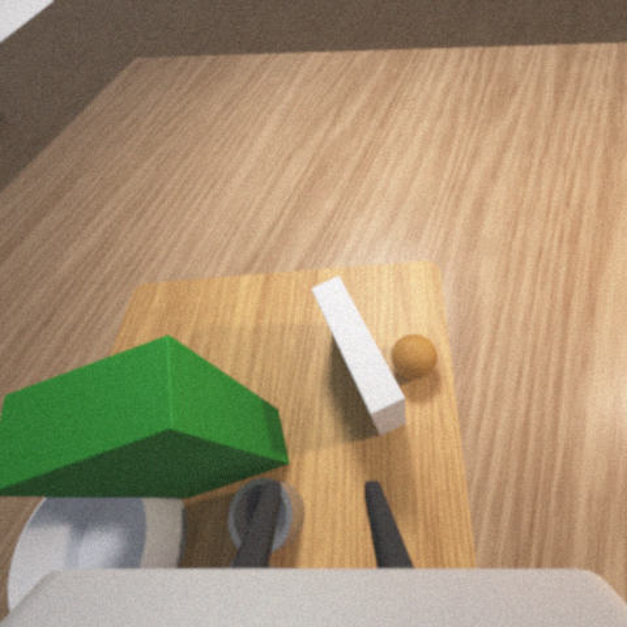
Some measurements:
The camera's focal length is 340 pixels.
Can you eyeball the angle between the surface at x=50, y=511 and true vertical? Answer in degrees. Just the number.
2
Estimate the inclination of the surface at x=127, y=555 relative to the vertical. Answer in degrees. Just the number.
90
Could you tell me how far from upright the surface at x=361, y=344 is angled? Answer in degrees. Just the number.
90
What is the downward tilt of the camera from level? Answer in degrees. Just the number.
58
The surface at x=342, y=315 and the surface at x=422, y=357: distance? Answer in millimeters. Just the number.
79
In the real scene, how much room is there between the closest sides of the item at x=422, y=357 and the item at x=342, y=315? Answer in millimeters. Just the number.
12
